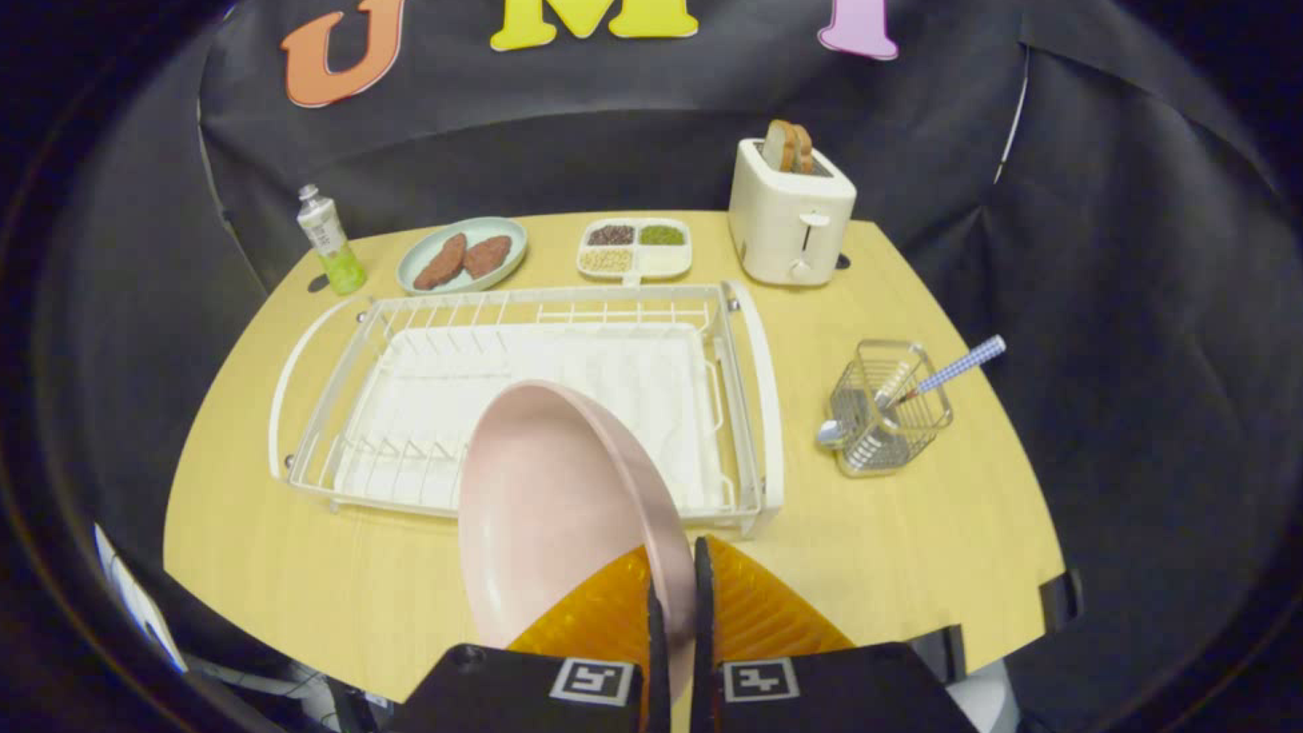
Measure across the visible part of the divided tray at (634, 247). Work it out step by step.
True size ≈ 17.2 cm
Opposite edges: (576, 253), (694, 248)
Apparent size = √((694 - 576)² + (253 - 248)²) = 118 px
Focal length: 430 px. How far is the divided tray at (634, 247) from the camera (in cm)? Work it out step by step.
Distance = focal length × true size / apparent size = 430 × 17.2 / 118 = 62.7 cm
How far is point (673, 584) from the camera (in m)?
0.117
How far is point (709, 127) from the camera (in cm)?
62.7
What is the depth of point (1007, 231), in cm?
70.8
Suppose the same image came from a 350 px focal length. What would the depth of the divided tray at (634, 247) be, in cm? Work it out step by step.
Distance = focal length × true size / apparent size = 350 × 17.2 / 118 = 51.0 cm
